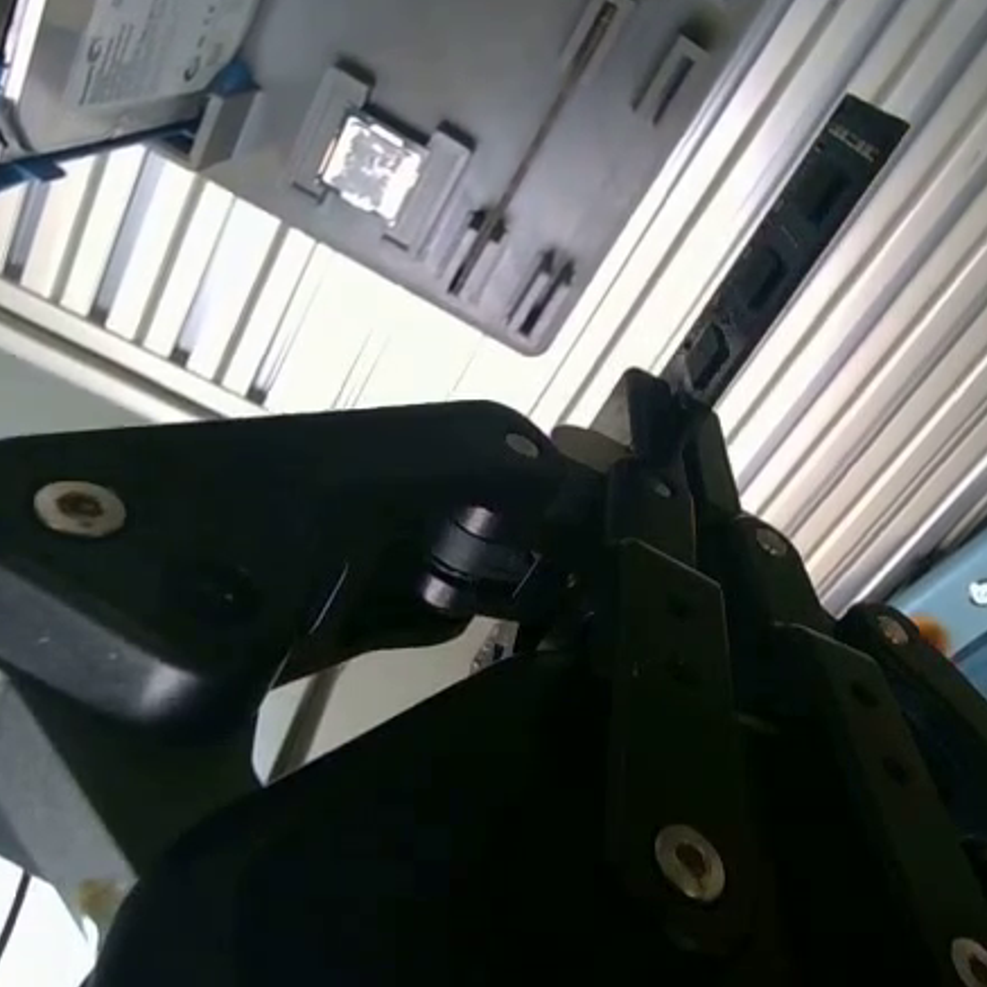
Prompt: Check whether the processor chip measures more than 60 millimetres from side to side.
Response: no

